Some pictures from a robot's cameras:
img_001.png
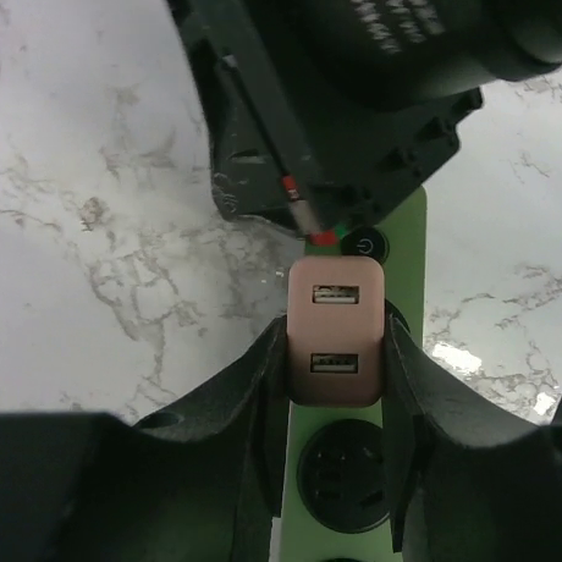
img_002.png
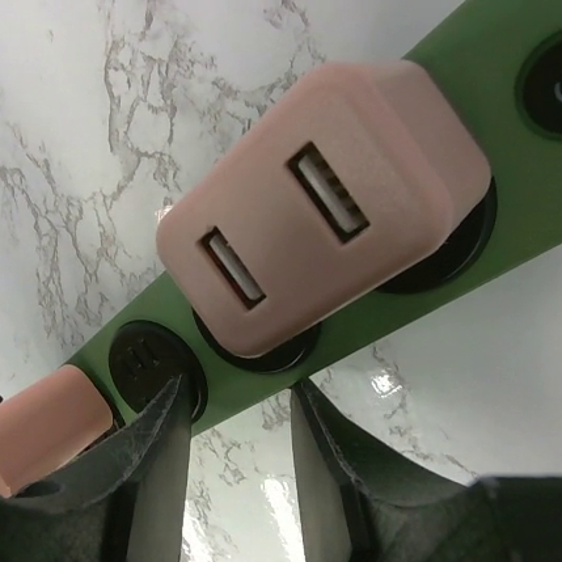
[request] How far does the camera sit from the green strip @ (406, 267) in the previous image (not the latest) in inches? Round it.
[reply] About 7 inches from the camera.
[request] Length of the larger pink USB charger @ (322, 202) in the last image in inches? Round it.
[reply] I'd say 2 inches.
